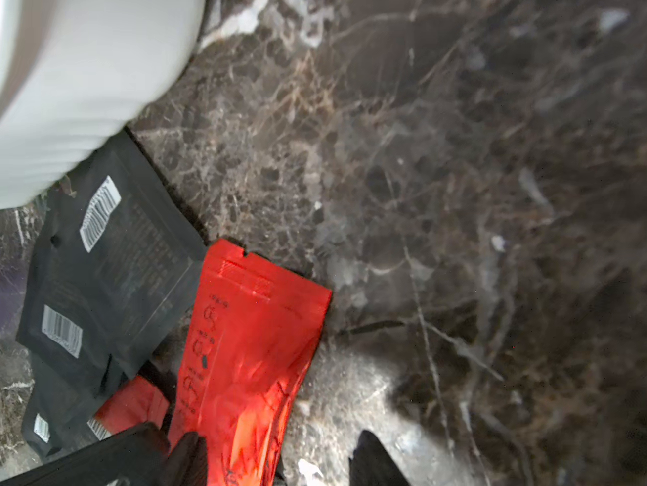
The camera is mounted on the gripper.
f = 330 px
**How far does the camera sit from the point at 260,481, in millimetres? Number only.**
110

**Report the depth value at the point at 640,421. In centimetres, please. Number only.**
8.2

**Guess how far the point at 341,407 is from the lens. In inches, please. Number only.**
4.6

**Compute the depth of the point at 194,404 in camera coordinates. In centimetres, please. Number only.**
12.2

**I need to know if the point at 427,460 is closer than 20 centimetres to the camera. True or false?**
true

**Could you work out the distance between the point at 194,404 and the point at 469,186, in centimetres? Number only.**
11.7

